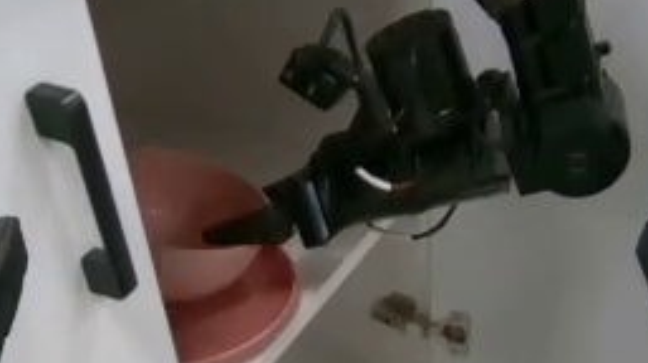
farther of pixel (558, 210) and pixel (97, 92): pixel (558, 210)
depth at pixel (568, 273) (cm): 77.4
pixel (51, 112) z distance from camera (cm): 32.0
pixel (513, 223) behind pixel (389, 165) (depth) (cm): 20.9
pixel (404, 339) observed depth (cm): 88.2
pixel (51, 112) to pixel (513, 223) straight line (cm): 53.0
